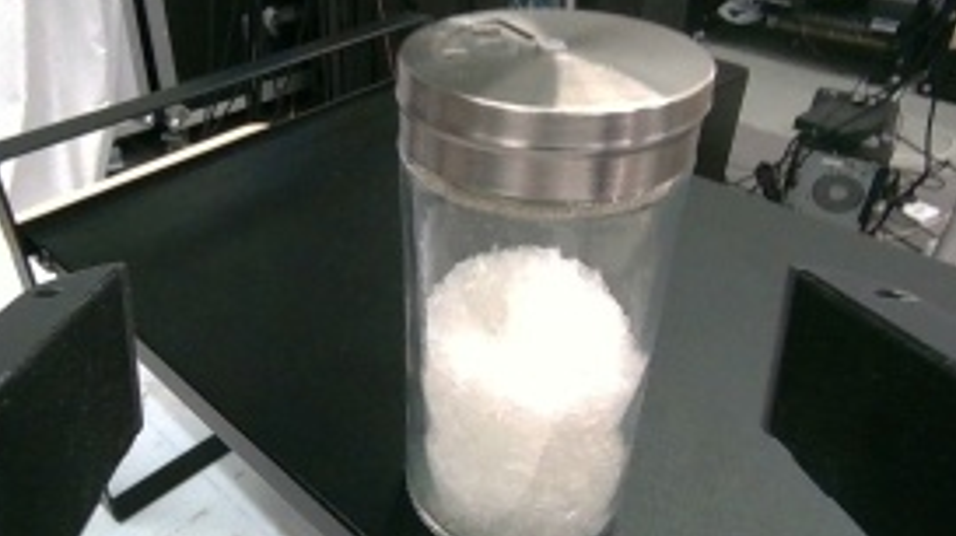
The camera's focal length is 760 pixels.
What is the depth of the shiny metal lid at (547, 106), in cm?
11.1
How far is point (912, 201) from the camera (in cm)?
187.8
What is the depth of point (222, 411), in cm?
19.7
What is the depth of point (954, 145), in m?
2.162
